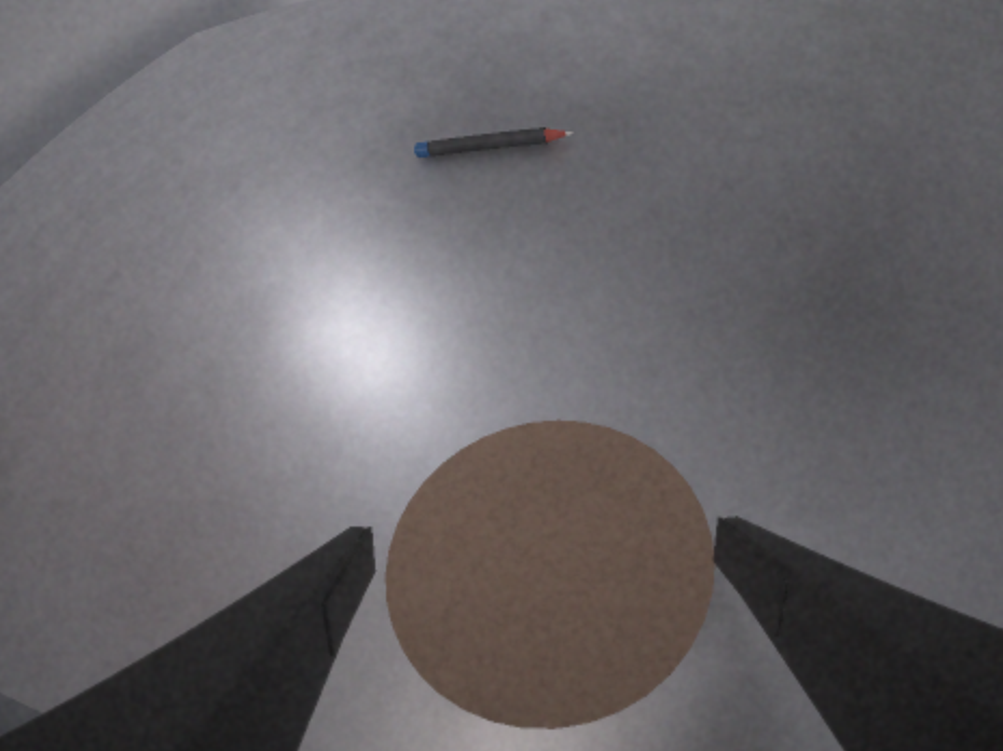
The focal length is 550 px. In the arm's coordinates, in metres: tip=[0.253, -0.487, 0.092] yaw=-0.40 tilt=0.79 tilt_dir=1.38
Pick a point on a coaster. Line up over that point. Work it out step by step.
Coaster: at (551, 575)
Spot straight below the gripper: (562, 578)
Offset right in the image ≈ -0.004 m
Offset up in the image ≈ 0.002 m
Image right, in the arm's axes = (cos(yaw), sin(yaw)) = (cos(-0.40), sin(-0.40)) = (0.921, -0.389)
Image up, in the arm's axes = (-sin(yaw), cos(yaw)) = (0.389, 0.921)
Move = offset right * image right + offset up * image up = -0.004 * (0.921, -0.389) + 0.002 * (0.389, 0.921) = (-0.003, 0.003) m
Goal = tip + move = (0.253, -0.487) + (-0.003, 0.003) = (0.250, -0.484) m
Distance to move = sqrt((-0.003)^2 + 0.003^2) = 0.004 m
Lined up already (within 0.02 m)? 0.004 < 0.02, so yes
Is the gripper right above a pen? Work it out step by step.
Pen: at (488, 141)
Spot straight below the gripper: (562, 578)
Offset right in the image ≈ -0.027 m
Offset up in the image ≈ 0.245 m
Image right, in the arm's axes = (cos(yaw), sin(yaw)) = (cos(-0.40), sin(-0.40)) = (0.921, -0.389)
Image up, in the arm's axes = (-sin(yaw), cos(yaw)) = (0.389, 0.921)
Move = offset right * image right + offset up * image up = -0.027 * (0.921, -0.389) + 0.245 * (0.389, 0.921) = (0.070, 0.236) m
Goal = tip + move = (0.253, -0.487) + (0.070, 0.236) = (0.323, -0.251) m
Distance to move = sqrt(0.070^2 + 0.236^2) = 0.246 m
Lined up (within 0.02 m)? 0.246 >= 0.02, so no
